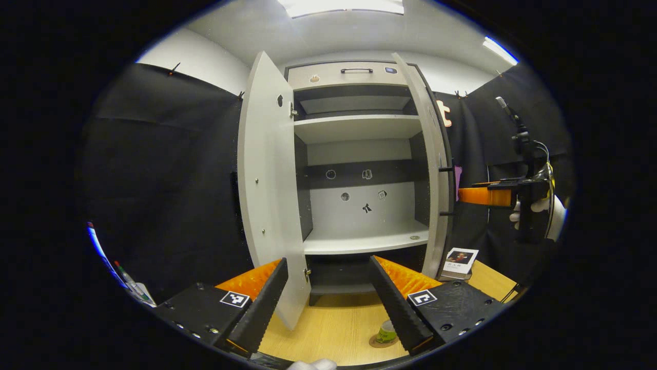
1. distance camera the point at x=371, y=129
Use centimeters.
56.3 cm.
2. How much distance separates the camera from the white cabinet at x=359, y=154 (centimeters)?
72.1 cm.
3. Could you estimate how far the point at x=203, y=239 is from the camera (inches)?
26.3 in.
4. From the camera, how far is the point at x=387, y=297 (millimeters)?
89 mm.
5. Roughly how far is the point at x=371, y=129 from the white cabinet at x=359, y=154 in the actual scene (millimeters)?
176 mm.
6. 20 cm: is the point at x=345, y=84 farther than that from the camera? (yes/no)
Yes.
